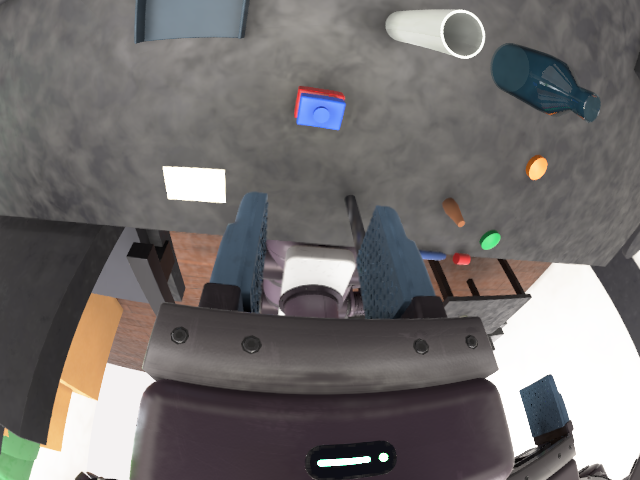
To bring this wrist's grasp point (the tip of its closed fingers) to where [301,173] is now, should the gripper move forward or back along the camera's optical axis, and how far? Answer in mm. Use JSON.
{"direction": "forward", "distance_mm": 218}

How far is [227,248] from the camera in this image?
88mm

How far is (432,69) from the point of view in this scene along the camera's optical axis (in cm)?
25.5

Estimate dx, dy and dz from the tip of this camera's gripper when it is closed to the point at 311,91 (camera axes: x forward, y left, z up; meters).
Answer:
(0.125, 0.007, 0.150)

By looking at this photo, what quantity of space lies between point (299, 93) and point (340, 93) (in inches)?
1.80

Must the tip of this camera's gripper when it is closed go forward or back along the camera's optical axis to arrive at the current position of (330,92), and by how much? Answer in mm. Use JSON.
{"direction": "forward", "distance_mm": 132}

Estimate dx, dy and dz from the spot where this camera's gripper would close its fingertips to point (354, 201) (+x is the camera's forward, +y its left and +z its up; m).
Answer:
(0.237, -0.049, 0.048)

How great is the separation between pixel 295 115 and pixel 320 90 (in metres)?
0.039

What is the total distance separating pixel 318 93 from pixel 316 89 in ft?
0.033

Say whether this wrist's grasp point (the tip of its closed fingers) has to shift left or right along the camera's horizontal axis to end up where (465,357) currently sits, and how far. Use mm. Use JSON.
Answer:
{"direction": "right", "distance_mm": 42}

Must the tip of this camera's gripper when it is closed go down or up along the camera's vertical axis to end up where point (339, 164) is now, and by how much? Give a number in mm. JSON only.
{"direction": "up", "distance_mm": 92}

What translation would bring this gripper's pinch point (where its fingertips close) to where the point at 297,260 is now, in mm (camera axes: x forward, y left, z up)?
(550, 55, -56)

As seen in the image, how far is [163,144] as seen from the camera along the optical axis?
297mm

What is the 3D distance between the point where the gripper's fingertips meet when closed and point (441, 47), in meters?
0.153

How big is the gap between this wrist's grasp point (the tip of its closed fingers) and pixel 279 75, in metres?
0.218

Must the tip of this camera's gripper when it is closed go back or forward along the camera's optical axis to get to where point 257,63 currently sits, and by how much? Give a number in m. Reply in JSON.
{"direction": "forward", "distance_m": 0.114}

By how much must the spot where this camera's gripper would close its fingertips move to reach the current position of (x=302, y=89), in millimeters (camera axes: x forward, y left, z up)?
(123, 17, 151)

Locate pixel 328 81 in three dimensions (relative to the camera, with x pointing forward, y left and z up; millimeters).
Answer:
(266, -9, 174)

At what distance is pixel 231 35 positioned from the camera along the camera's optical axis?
0.710 ft

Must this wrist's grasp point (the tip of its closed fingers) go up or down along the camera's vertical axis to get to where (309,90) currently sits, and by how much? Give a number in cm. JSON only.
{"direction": "up", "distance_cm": 15.1}
